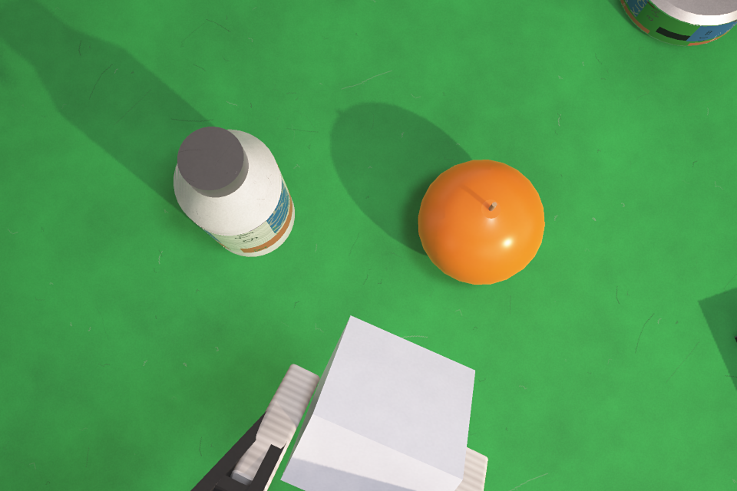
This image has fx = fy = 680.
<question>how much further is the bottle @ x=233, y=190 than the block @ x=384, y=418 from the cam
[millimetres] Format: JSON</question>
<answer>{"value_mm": 140}</answer>
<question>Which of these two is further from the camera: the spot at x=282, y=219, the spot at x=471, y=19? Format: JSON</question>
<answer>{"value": "spot at x=471, y=19"}</answer>
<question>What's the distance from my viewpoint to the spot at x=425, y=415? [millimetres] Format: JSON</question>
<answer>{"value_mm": 180}</answer>
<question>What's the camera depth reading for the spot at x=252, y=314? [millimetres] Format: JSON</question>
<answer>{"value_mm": 408}</answer>
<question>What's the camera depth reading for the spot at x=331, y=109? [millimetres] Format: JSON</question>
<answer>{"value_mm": 431}</answer>
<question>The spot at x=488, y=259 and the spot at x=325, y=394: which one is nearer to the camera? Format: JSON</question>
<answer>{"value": "spot at x=325, y=394"}</answer>
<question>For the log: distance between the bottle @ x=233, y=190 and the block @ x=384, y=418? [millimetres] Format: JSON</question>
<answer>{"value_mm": 170}</answer>
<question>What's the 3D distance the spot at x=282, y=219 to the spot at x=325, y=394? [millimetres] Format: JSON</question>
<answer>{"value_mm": 213}</answer>
